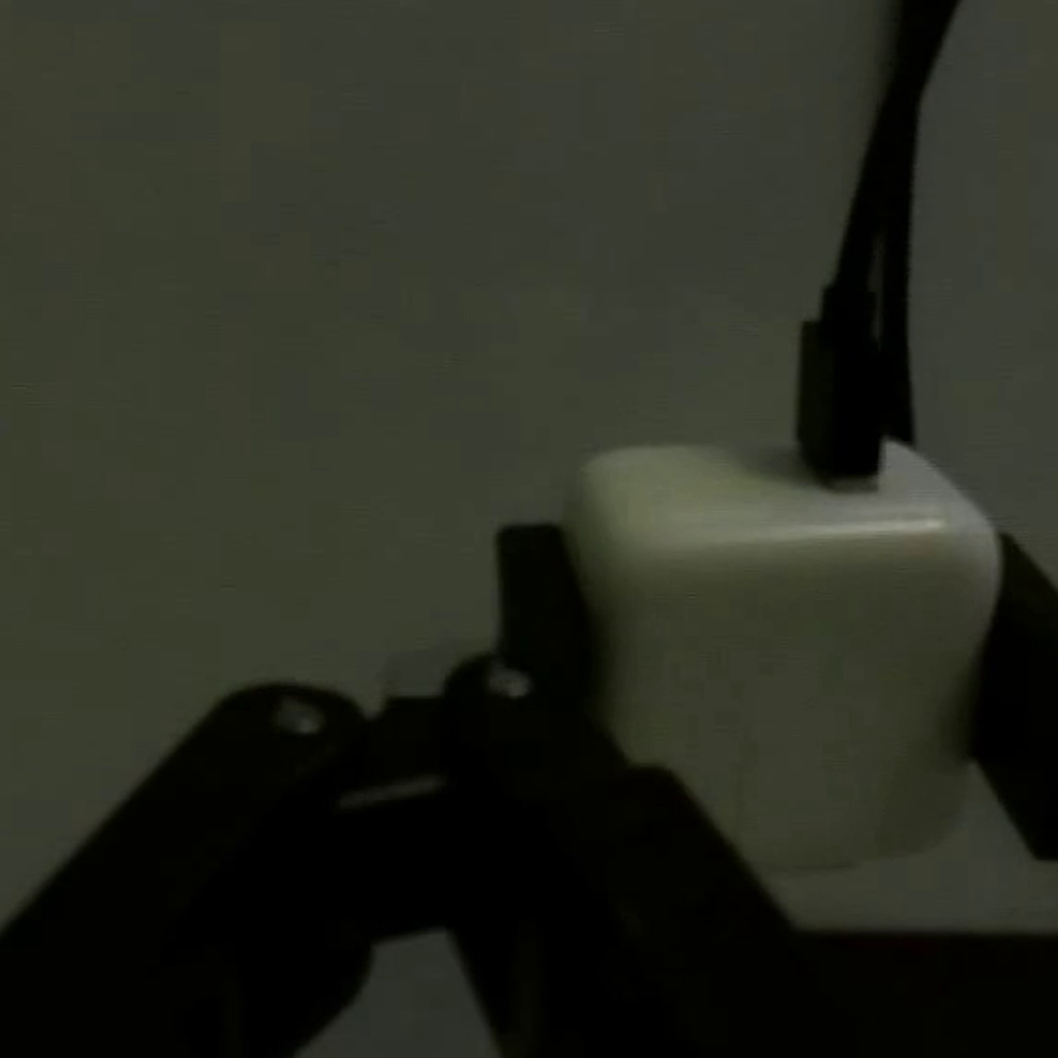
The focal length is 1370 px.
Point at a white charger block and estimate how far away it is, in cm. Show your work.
Location: (789, 593)
Edge pixels: (781, 452), (784, 870)
Size in the image = sqrt((784 - 781)^2 + (870 - 452)^2) = 418 px
Actual size: about 4.8 cm
Distance = focal length * actual size / size in the image = 1370 * 4.8 / 418 = 15.7 cm
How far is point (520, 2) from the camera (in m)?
0.17
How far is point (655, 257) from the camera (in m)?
0.19
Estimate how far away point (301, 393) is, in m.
0.19
